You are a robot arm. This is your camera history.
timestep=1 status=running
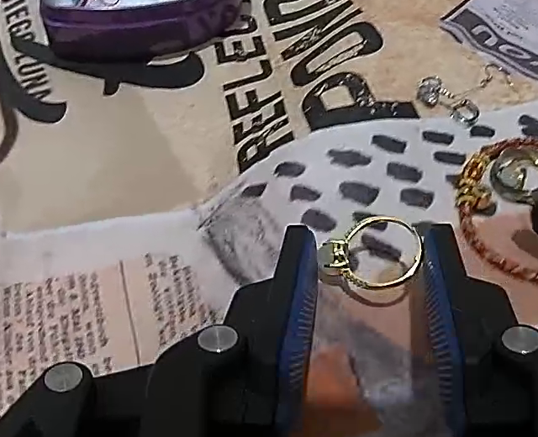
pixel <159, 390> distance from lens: 0.076 metres
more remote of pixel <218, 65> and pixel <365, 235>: pixel <218, 65>
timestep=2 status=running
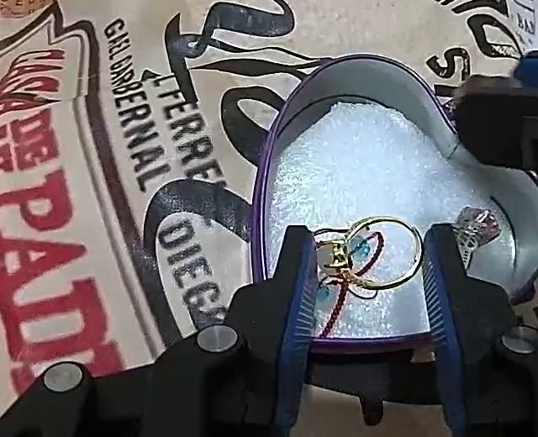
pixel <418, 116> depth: 0.177 metres
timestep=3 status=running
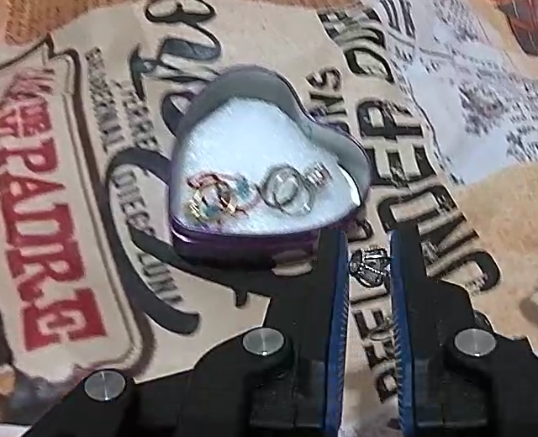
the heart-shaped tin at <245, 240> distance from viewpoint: 0.234 metres
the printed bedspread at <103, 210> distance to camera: 0.260 metres
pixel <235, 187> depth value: 0.251 metres
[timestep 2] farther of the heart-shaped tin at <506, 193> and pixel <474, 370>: the heart-shaped tin at <506, 193>
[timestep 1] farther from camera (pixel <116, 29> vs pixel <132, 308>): pixel <116, 29>
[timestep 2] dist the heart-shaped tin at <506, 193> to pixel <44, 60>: 0.237 metres
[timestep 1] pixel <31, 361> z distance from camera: 0.144 metres
